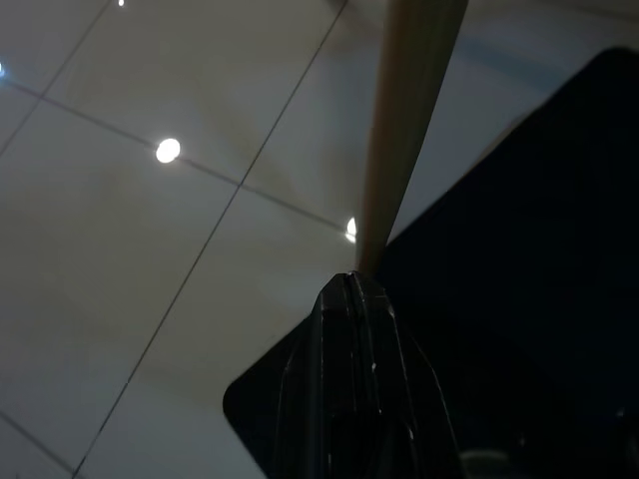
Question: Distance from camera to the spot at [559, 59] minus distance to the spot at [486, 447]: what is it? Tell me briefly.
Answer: The gap is 0.219 m.

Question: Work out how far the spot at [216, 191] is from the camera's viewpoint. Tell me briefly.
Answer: The spot at [216, 191] sits about 0.821 m away.

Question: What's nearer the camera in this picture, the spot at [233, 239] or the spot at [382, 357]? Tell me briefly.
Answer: Pretty sure it's the spot at [382, 357].

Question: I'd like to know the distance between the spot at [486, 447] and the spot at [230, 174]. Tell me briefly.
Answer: ~0.673 m

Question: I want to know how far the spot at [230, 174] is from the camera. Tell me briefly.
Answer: Roughly 0.829 m.

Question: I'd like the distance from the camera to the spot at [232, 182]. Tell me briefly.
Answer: I'd estimate 0.823 m.

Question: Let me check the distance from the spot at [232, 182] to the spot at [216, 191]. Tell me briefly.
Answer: They're about 0.038 m apart.

